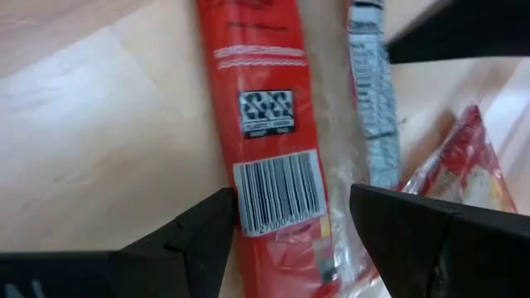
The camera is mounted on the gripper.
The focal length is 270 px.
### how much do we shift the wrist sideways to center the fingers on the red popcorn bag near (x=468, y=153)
right by 13.8cm

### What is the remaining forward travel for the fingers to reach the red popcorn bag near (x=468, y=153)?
about 8.8cm

